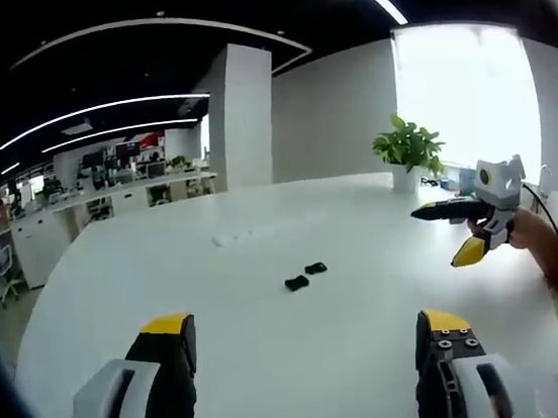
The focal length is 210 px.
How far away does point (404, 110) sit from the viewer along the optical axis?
1.937 metres

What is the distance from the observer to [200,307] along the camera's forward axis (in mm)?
236

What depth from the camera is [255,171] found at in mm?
2514

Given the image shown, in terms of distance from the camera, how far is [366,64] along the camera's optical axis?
2004mm

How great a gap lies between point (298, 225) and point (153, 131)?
5.422 m

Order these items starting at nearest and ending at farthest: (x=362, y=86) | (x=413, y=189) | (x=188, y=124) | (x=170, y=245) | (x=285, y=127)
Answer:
(x=170, y=245)
(x=413, y=189)
(x=362, y=86)
(x=285, y=127)
(x=188, y=124)

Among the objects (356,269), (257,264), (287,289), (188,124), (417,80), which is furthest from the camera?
(188,124)

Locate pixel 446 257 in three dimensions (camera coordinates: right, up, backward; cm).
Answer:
(29.7, -8.6, -29.2)

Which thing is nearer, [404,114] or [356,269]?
[356,269]

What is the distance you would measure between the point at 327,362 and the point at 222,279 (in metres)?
0.197

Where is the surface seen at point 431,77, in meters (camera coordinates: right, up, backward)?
(1.569, 1.459, -1.545)

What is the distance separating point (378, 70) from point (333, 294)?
2.638 m

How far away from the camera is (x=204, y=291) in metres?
0.271

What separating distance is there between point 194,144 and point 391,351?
17.748 feet

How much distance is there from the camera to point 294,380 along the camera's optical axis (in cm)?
13.8

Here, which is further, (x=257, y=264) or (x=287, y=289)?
(x=257, y=264)

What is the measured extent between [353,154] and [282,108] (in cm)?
141.9

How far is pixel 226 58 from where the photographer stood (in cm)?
193.3

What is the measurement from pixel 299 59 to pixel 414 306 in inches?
126.03

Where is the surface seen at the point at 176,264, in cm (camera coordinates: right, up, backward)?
(-18.7, -9.6, -34.7)

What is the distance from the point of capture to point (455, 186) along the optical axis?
0.938 metres

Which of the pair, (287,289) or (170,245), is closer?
(287,289)

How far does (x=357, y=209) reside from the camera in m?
0.618
